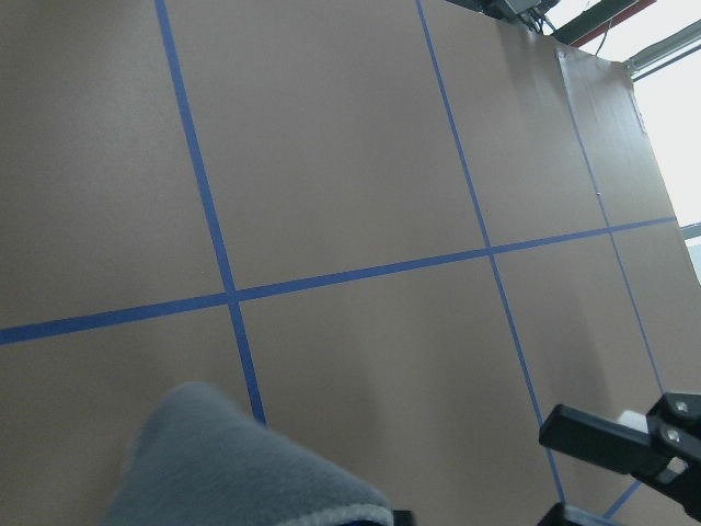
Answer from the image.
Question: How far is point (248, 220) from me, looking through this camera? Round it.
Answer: 47 centimeters

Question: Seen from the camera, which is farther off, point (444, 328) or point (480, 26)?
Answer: Point (480, 26)

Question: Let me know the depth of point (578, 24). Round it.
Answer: 109 centimeters

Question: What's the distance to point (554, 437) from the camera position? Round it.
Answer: 24 centimeters

